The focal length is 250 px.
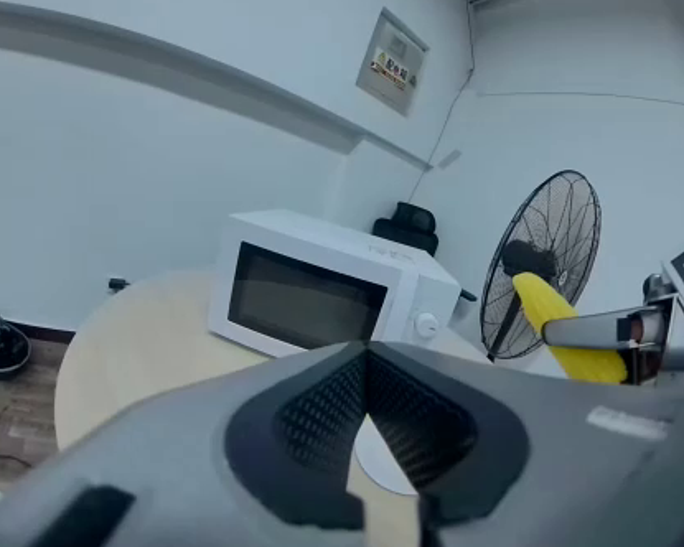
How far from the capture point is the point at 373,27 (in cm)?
95.1

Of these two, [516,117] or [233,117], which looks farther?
[516,117]

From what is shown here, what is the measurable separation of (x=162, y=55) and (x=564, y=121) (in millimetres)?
2167

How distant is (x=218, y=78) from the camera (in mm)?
869

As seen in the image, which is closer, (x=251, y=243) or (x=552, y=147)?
(x=251, y=243)

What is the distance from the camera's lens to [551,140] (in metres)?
1.05

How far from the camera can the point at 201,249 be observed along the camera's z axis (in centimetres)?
119.5

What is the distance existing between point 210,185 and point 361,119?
2.884ft

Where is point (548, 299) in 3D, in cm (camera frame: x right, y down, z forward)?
(21.2, 3.6, 21.4)

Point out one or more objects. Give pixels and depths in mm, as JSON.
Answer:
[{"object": "fan", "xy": [546, 249], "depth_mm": 811}]

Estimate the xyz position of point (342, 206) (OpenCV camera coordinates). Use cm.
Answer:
(-0.2, -40.1, 145.7)

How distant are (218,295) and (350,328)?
25.8 centimetres

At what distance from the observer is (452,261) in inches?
63.18

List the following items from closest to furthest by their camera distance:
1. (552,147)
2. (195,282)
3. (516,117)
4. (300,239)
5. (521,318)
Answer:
(300,239), (195,282), (521,318), (552,147), (516,117)

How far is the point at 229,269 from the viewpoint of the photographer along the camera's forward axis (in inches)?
17.51

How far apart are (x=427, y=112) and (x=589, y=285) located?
1451 mm

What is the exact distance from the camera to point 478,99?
1376 mm

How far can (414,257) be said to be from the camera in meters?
0.53
